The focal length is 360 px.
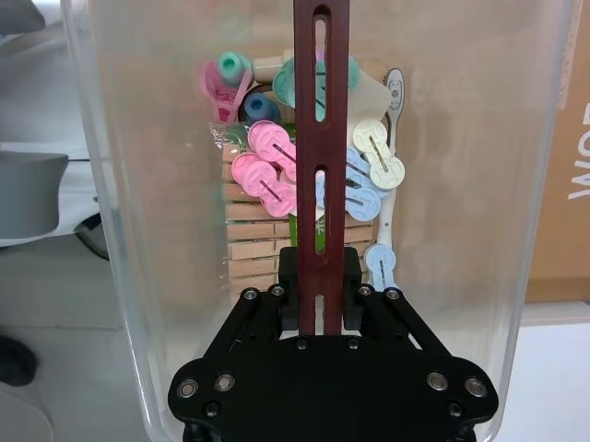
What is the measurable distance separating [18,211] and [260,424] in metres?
0.356

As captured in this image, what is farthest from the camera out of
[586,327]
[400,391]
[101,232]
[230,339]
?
[101,232]

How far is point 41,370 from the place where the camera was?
1026 mm

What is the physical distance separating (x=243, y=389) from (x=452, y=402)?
0.060 metres

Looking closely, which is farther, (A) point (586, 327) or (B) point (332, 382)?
(A) point (586, 327)

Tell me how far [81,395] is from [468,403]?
1247 mm

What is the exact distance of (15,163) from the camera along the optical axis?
0.331 meters

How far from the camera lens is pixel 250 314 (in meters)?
0.145

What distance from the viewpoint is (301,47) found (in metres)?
0.131

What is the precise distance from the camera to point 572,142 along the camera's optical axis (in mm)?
375

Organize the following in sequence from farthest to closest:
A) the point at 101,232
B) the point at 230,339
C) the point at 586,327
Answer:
1. the point at 101,232
2. the point at 586,327
3. the point at 230,339

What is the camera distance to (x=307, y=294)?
155mm

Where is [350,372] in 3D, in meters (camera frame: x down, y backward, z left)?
(0.047, -0.111, -0.018)

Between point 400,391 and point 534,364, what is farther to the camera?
point 534,364

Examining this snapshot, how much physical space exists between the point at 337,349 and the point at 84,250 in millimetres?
976

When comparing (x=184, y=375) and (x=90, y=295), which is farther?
(x=90, y=295)

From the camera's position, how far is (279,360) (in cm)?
11.6

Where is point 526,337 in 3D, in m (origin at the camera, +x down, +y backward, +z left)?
(0.130, -0.402, -0.262)

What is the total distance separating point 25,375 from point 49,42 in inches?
37.19

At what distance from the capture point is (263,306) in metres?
0.148

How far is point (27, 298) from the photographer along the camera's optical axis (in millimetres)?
964

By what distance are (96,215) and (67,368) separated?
2.029 ft

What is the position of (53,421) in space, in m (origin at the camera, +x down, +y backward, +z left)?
(0.599, -1.075, 0.721)
